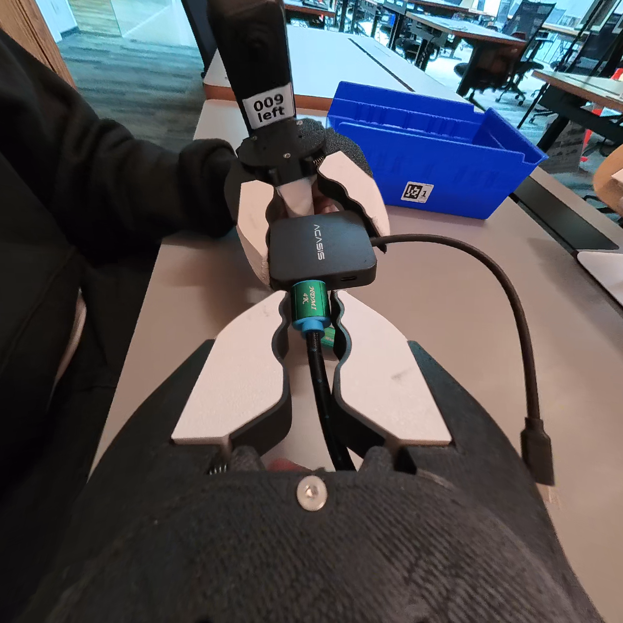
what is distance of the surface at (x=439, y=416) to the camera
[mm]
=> The depth is 68 mm.
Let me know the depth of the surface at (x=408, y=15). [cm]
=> It's 289.4 cm away.
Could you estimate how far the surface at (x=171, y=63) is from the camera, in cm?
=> I'd say 327.4 cm.
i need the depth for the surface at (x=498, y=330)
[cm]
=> Close to 29.0 cm.
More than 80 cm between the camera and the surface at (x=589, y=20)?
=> Yes
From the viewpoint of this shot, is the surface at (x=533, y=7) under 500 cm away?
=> Yes
